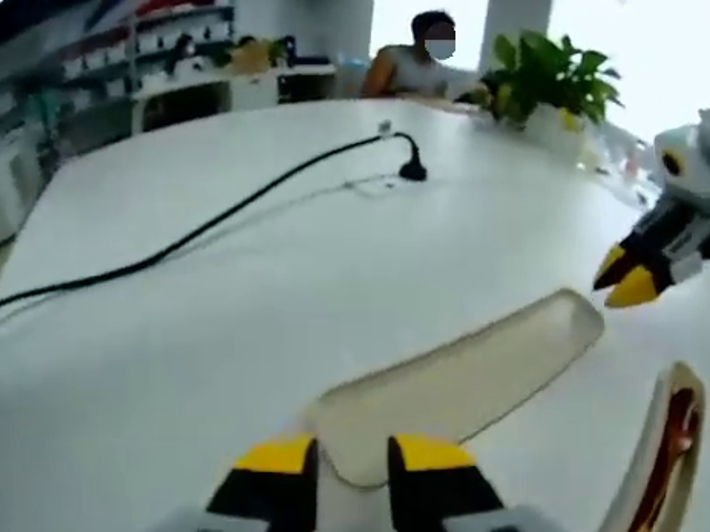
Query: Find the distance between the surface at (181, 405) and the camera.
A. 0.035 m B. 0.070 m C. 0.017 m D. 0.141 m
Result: D
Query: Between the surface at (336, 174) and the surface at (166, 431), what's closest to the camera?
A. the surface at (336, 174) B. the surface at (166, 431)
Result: B
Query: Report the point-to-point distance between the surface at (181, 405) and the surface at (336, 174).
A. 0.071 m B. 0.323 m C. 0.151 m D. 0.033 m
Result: B
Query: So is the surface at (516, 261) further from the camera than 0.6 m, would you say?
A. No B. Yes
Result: A
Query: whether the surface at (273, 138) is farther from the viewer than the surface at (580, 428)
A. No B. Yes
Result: B
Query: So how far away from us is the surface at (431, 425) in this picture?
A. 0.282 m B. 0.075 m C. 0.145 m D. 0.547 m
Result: C
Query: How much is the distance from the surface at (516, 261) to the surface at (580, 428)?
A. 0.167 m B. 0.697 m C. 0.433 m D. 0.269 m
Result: A
